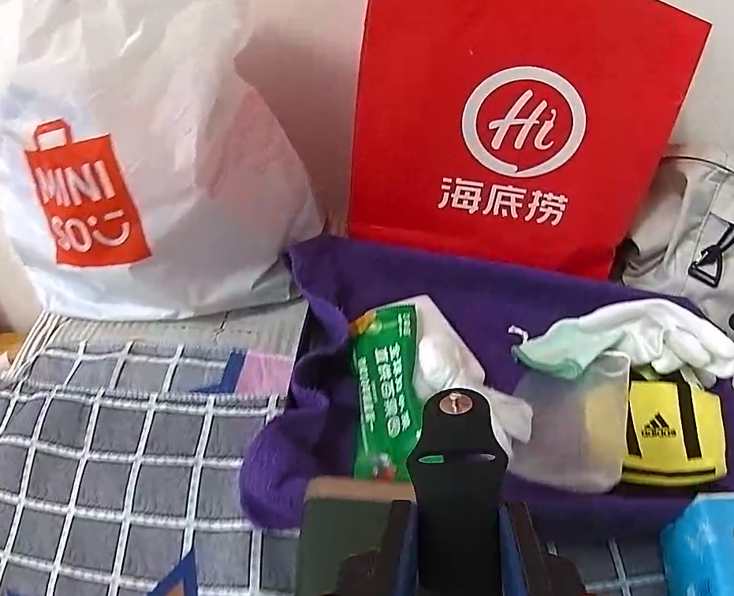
### Do you think the spot at pixel (258,532) or the red paper bag at (512,122) is closer to the camera?
spot at pixel (258,532)

### Which sits in front relative to the camera, the purple cloth at (449,288) or the white Miniso bag at (134,122)?
white Miniso bag

### Which one is more distant from the lens: the spot at pixel (461,128) or the spot at pixel (306,206)?
spot at pixel (306,206)

### what depth is the checked bedspread at (110,445) at
Measure in centimeters. Leave out the unit.
28

### Could you check which is nearer to the camera, the spot at pixel (186,577) or the green packet at (386,390)?
spot at pixel (186,577)

### Which is nearer to us in this shot, the spot at pixel (216,93) or the spot at pixel (378,111)?
spot at pixel (216,93)

### Tell me how far it is between the purple cloth at (449,288) and the white Miniso bag at (134,122). Measure in centimeters. Leave out the unit.
26

